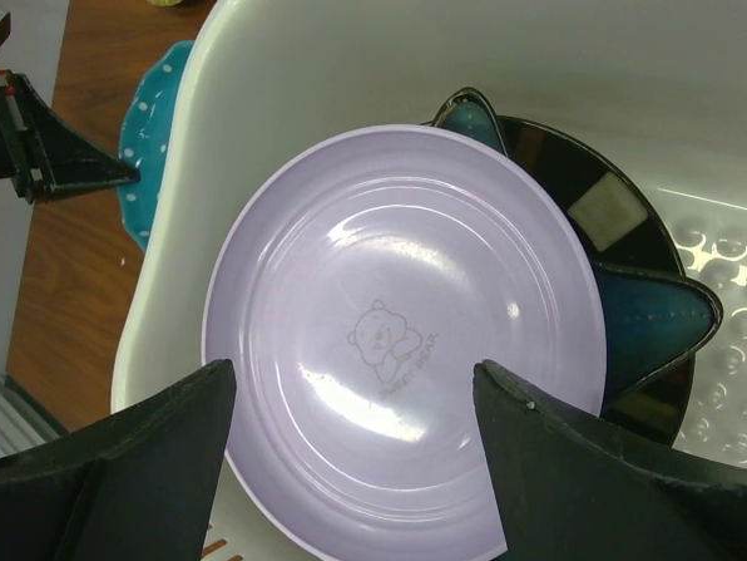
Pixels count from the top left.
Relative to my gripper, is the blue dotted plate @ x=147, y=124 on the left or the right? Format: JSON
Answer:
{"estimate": "left"}
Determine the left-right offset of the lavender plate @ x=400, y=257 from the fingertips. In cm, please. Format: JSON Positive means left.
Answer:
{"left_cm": -2.2}
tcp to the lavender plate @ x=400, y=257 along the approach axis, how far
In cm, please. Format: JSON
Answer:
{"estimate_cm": 8.6}
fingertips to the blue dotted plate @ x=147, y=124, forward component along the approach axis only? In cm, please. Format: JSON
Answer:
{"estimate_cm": 35.4}
